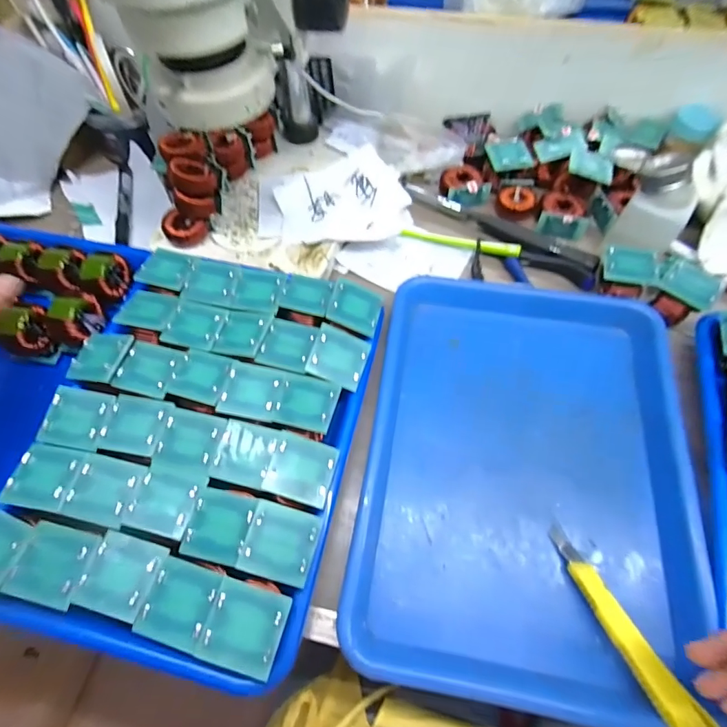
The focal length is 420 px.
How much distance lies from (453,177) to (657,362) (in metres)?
0.30

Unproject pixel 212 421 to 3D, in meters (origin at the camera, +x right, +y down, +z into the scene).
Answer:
(-0.118, 0.046, 0.328)

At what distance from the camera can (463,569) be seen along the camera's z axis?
0.32 m

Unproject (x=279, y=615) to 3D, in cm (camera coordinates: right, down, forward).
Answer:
(-5.3, 15.7, 26.1)

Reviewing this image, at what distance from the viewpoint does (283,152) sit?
0.53 m

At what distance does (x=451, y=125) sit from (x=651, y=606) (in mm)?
539

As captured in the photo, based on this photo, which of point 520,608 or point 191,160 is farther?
point 191,160

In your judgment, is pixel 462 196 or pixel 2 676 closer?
pixel 462 196

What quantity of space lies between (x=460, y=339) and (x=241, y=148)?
336 mm

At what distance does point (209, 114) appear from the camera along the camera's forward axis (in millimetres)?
317

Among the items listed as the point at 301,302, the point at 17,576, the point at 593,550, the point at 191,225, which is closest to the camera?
the point at 17,576

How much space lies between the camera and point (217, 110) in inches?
12.50

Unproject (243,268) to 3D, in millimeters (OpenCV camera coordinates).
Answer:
(-117, -93, 407)

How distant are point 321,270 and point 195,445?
21.1cm

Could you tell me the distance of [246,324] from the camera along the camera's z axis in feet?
1.23

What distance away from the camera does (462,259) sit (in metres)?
0.46

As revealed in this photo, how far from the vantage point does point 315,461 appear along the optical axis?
12.27 inches

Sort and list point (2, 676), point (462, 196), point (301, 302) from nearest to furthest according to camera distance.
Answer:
point (301, 302) → point (462, 196) → point (2, 676)

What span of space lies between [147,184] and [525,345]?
0.51m

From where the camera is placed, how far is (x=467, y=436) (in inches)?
14.66

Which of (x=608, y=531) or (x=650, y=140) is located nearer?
(x=608, y=531)

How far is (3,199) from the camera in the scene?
50.3 cm

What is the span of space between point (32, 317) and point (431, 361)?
14.70 inches
